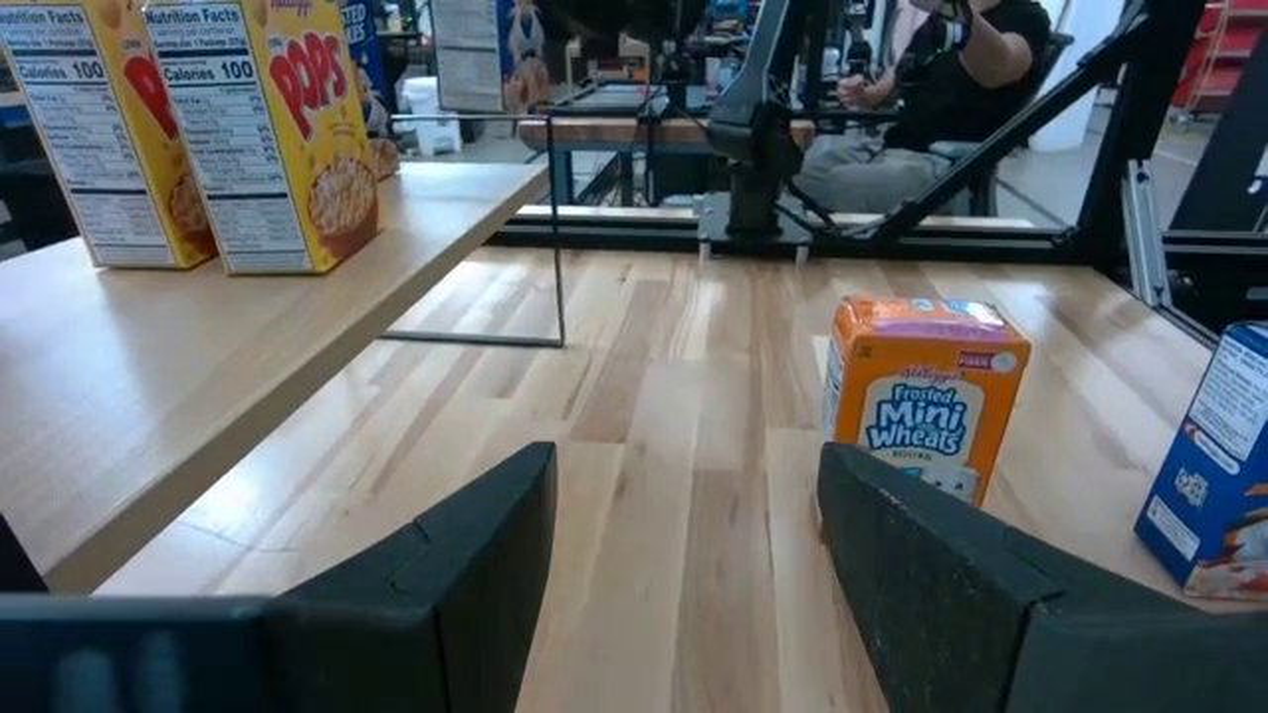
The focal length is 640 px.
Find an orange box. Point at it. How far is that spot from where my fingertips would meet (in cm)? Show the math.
Where the fingertips would meet: pixel (698, 474), depth ≈ 11.0 cm
Orange box: pixel (926, 357), depth ≈ 27.6 cm
Forward = object depth − fingertip depth = 27.6 − 11.0 = 16.6 cm
Right of the fingertips ≈ 11.4 cm
Down from the fingertips ≈ -2.1 cm
Straight-line distance = √(forward² + right² + down²) = √(16.6² + 11.4² + (-2.1)²) = 20.2 cm
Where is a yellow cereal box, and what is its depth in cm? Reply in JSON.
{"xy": [252, 52], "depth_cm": 22.5}
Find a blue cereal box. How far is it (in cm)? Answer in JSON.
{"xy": [1203, 515], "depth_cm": 28.6}
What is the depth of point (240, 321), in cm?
23.2
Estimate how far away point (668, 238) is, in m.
0.749
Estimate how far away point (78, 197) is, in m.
0.260
